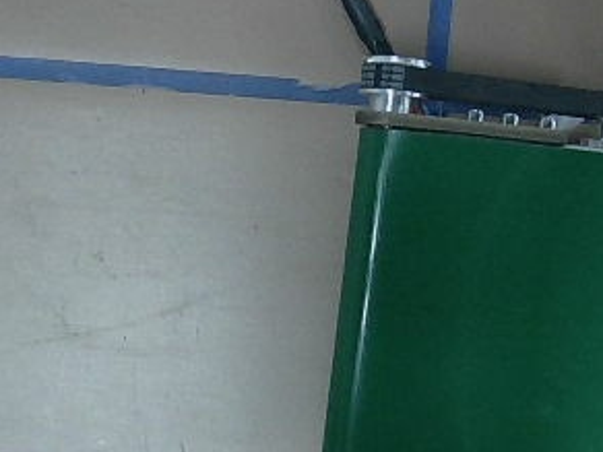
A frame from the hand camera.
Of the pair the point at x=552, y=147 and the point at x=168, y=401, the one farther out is the point at x=168, y=401.
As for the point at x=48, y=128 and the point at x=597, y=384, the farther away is the point at x=48, y=128.
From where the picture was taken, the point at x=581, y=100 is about 40.1 cm away.
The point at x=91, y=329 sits 45.7 cm from the camera.
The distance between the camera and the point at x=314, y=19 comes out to 44.7 cm.
